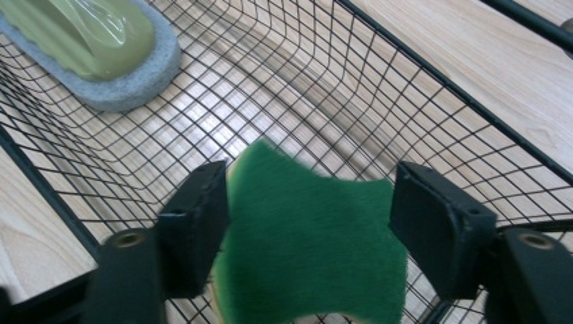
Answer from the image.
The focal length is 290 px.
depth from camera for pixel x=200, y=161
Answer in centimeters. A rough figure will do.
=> That's 19 cm.
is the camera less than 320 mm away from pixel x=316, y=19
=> Yes
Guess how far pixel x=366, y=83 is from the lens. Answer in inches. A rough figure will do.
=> The depth is 8 in.
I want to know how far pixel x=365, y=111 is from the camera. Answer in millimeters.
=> Depth: 199 mm.
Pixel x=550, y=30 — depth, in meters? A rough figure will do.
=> 0.08 m, roughly.
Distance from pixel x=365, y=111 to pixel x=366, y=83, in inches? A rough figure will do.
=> 1 in
